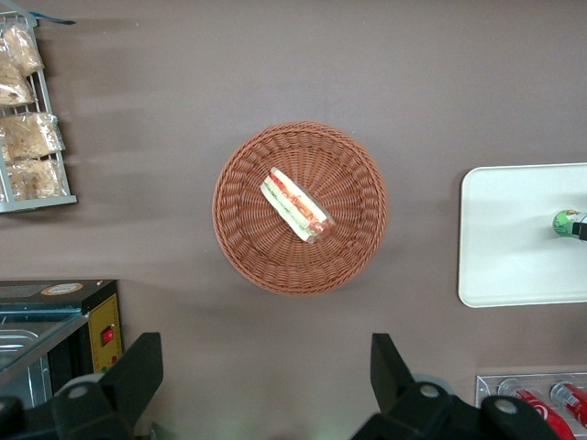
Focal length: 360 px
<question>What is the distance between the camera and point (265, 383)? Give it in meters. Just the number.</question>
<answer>0.67</answer>
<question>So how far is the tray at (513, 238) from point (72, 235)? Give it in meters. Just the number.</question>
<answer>0.78</answer>
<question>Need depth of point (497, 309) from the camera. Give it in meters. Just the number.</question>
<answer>0.66</answer>
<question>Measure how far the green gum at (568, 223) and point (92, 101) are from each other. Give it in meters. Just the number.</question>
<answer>0.82</answer>
